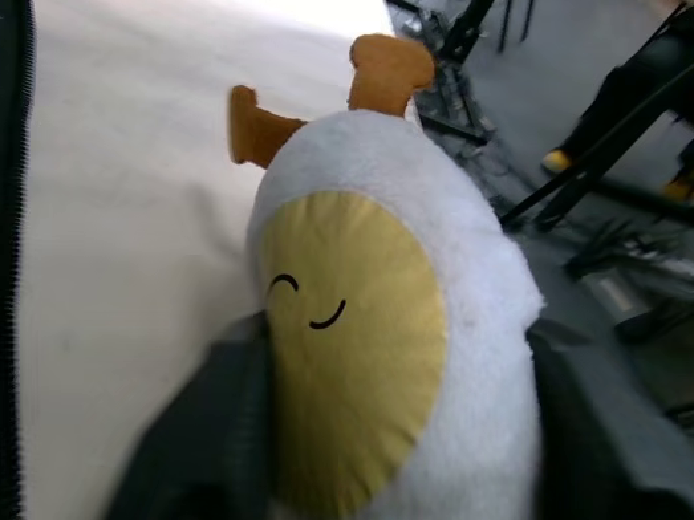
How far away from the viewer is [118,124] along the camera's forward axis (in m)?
0.154

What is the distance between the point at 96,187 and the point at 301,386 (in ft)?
0.301

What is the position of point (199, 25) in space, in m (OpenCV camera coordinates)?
(-0.060, -0.095, 0.212)

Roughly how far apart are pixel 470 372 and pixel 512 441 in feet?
0.035

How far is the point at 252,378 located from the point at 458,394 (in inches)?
1.10

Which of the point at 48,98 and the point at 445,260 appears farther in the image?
the point at 48,98

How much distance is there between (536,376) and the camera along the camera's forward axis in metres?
0.073

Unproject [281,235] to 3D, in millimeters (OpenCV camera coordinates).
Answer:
(-11, -4, 87)

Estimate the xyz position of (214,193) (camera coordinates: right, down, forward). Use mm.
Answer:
(-38, -19, 150)

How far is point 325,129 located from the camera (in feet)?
0.304

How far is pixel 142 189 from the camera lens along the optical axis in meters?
0.141

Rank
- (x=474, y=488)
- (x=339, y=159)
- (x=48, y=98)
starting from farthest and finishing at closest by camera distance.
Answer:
(x=48, y=98), (x=339, y=159), (x=474, y=488)

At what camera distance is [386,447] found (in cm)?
6.4

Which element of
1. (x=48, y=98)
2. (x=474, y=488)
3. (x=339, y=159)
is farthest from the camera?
(x=48, y=98)

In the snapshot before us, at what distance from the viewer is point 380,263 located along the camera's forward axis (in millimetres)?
72

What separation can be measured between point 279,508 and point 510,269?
0.049m

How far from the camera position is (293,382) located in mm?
75

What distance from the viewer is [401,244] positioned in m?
0.073

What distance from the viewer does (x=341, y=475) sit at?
0.219ft

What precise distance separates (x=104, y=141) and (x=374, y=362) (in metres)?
0.117

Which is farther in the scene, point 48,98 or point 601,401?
point 48,98

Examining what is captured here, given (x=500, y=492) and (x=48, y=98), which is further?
(x=48, y=98)
